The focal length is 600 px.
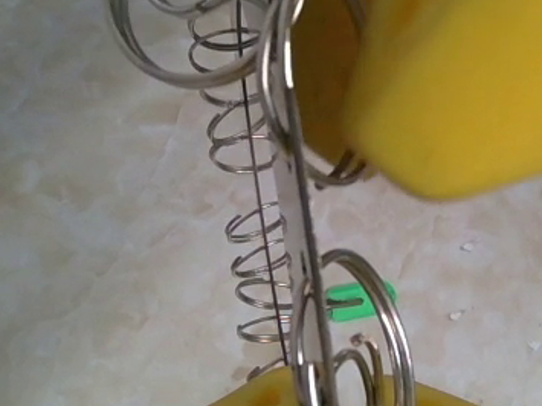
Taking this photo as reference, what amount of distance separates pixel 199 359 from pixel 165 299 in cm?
4.5

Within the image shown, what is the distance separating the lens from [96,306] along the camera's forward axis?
0.40 metres

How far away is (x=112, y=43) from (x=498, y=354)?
372mm

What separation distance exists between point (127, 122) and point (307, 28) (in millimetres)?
402

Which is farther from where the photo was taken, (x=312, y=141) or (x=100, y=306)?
(x=100, y=306)

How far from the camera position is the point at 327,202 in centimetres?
42.7

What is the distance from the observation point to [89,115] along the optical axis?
1.510ft

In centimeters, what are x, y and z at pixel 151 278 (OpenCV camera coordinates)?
(-7.6, 4.9, 40.2)

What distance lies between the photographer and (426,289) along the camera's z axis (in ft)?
1.30

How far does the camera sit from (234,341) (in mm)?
383

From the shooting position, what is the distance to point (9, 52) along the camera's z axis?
1.598 ft

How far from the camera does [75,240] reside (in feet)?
1.36

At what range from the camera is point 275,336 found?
1.232 feet

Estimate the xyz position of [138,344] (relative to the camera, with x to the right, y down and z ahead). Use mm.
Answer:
(-81, 87, 383)

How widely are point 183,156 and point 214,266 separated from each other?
0.09m

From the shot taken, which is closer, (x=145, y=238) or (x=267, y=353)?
(x=267, y=353)

